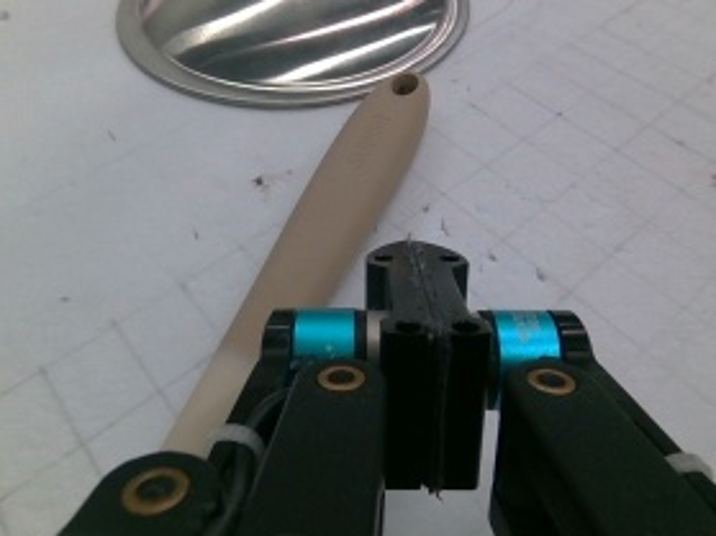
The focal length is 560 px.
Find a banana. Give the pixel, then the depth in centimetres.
I don't see the banana anywhere in the frame.

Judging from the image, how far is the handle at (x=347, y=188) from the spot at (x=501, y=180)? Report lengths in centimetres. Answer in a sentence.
The actual distance between the handle at (x=347, y=188) and the spot at (x=501, y=180) is close to 5.2 cm.

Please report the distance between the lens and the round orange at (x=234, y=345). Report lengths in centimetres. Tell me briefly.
I can't see the round orange here.

